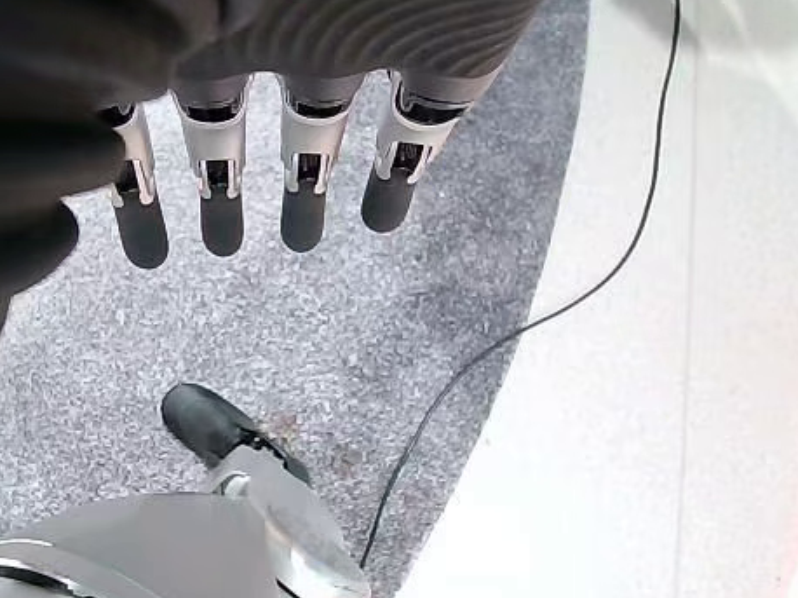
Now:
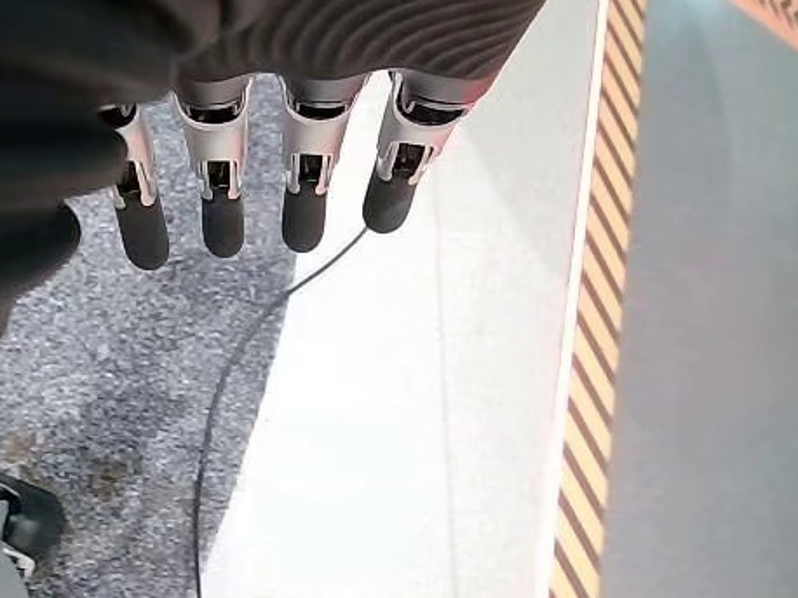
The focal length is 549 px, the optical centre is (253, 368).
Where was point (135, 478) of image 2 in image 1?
[367, 466]
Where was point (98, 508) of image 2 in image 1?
[336, 484]
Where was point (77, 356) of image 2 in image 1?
[332, 360]
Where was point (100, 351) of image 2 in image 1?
[350, 359]
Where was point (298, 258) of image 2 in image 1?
[532, 299]
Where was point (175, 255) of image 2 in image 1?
[417, 287]
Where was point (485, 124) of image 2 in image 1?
[755, 181]
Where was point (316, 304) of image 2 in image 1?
[548, 342]
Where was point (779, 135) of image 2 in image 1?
out of view
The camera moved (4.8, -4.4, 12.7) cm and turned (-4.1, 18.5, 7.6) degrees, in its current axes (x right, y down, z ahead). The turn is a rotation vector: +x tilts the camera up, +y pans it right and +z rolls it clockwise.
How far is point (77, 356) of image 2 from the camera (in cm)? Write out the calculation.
Match in image 1: (332, 360)
Lens distortion: small
Without the rotation = (332, 360) rotated by (4.1, -18.5, -7.6) degrees = (149, 322)
Shift in x = 149 - 77 = 72 px
Pixels from centre = 149 - 253 = -104 px
Depth = (focal length * move right - pixels from centre * move ahead) / shift = (549 * 4.8 - (-104) * 12.7) / 72 = (2635.2 - (-1320.8)) / 72 = 3956 / 72 = 54.9 cm
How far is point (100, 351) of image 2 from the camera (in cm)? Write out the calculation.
Match in image 1: (350, 359)
Lens distortion: small
Without the rotation = (350, 359) rotated by (4.1, -18.5, -7.6) degrees = (167, 319)
Shift in x = 167 - 100 = 67 px
Pixels from centre = 167 - 253 = -86 px
Depth = (focal length * move right - pixels from centre * move ahead) / shift = (549 * 4.8 - (-86) * 12.7) / 67 = (2635.2 - (-1092.2)) / 67 = 3727.4 / 67 = 55.6 cm
